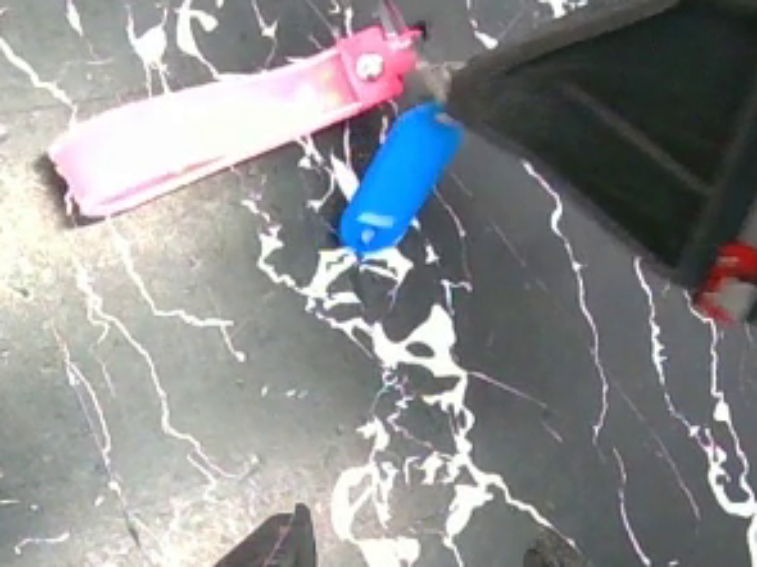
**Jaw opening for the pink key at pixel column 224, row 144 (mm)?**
23 mm

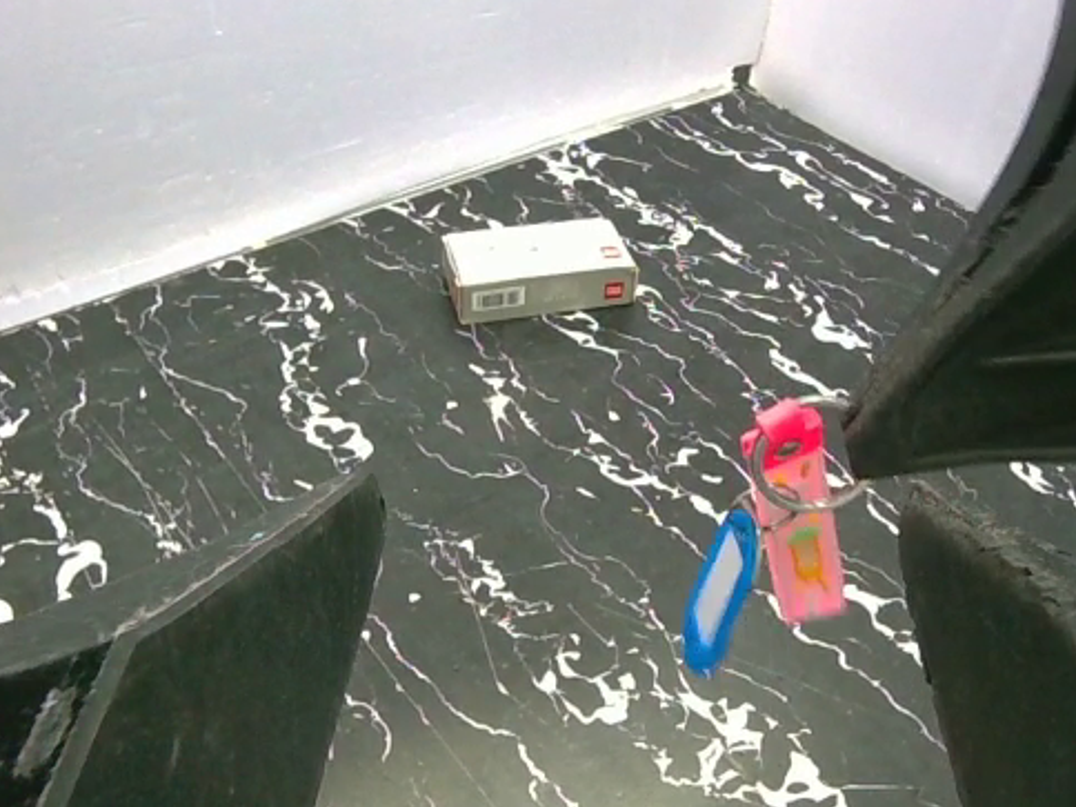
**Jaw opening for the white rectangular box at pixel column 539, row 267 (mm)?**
60 mm

